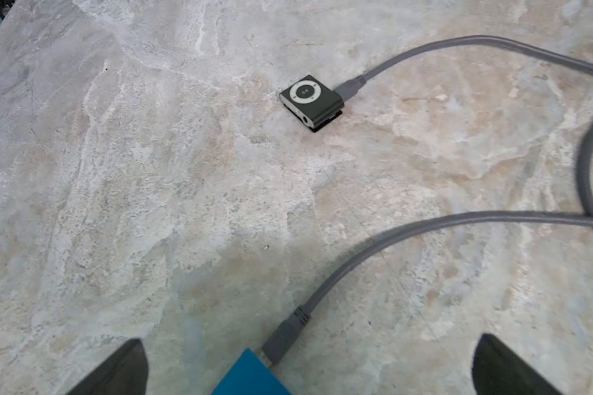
Along where the gripper points, the separation between its tips and the small black player @ (x=307, y=98) is 0.165m.
Relative to where the gripper currently aims, the small black player @ (x=307, y=98) lies 0.001m to the left and 0.021m up.
